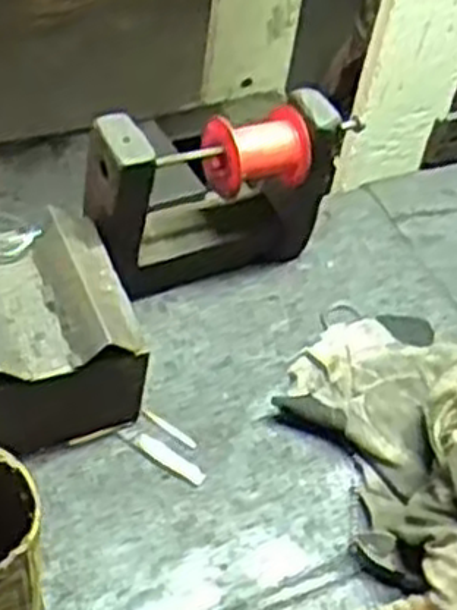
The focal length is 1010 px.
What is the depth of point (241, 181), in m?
0.653
